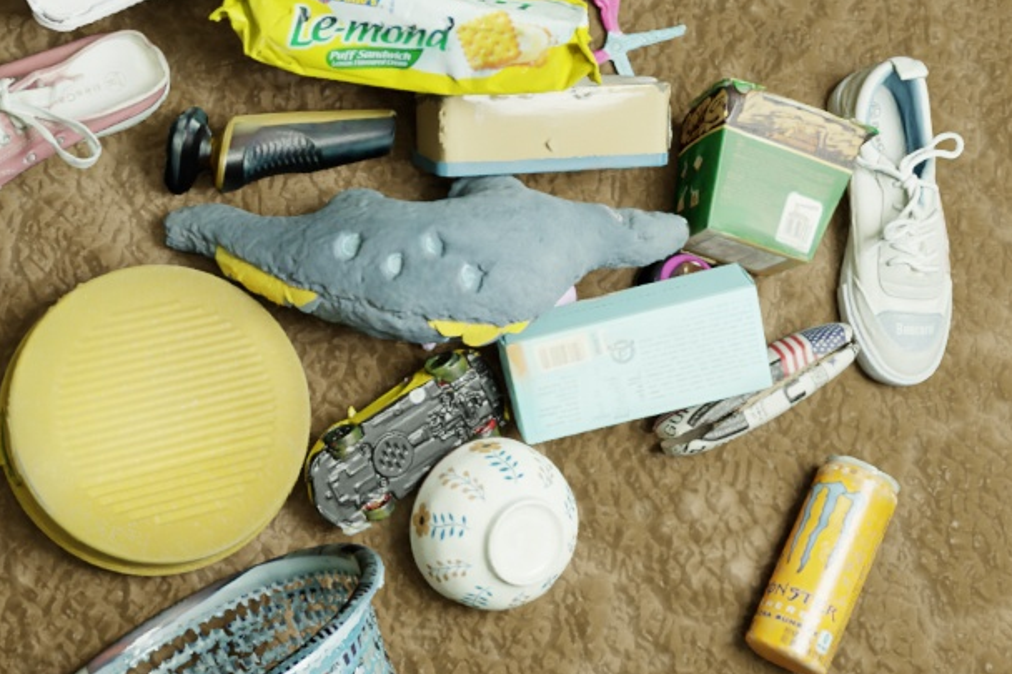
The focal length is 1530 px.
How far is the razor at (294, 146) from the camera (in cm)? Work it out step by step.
Edges: (167, 150), (391, 150)
True span parallel to the image plane ≈ 15.2 cm
Apparent span = 391 − 167 = 224 px
Depth = focal length × true span ÷ apparent span = 1530 × 15.2 ÷ 224 = 103.8 cm
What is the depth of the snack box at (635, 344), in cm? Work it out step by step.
Edges: (506, 383), (761, 321)
True span parallel to the image plane ≈ 17.6 cm
Apparent span = √((761 − 506)² + (383 − 321)²) = 262 px
Depth = focal length × true span ÷ apparent span = 1530 × 17.6 ÷ 262 = 102.8 cm
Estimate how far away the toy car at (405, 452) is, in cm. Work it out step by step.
Edges: (312, 503), (497, 375)
True span parallel to the image plane ≈ 14.9 cm
Apparent span = √((497 − 312)² + (503 − 375)²) = 225 px
Depth = focal length × true span ÷ apparent span = 1530 × 14.9 ÷ 225 = 101.3 cm
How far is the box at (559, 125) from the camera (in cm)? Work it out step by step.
Edges: (415, 133), (672, 119)
True span parallel to the image plane ≈ 17.7 cm
Apparent span = √((672 − 415)² + (133 − 119)²) = 257 px
Depth = focal length × true span ÷ apparent span = 1530 × 17.7 ÷ 257 = 105.4 cm
